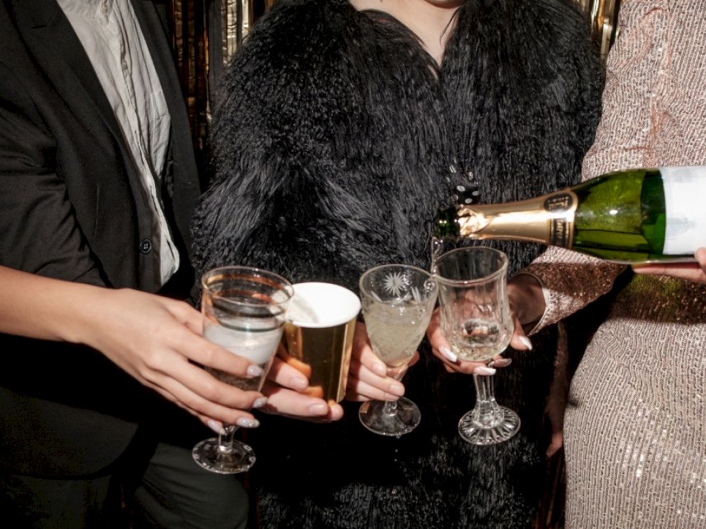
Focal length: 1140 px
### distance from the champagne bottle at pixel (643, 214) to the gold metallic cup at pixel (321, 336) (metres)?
around 0.293 metres

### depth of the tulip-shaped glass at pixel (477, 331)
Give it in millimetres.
around 975 millimetres

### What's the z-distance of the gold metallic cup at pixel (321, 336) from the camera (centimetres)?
around 92.9 centimetres

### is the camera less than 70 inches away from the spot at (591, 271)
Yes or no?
yes

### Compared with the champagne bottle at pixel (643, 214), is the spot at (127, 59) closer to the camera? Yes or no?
no

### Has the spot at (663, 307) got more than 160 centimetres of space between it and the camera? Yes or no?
no

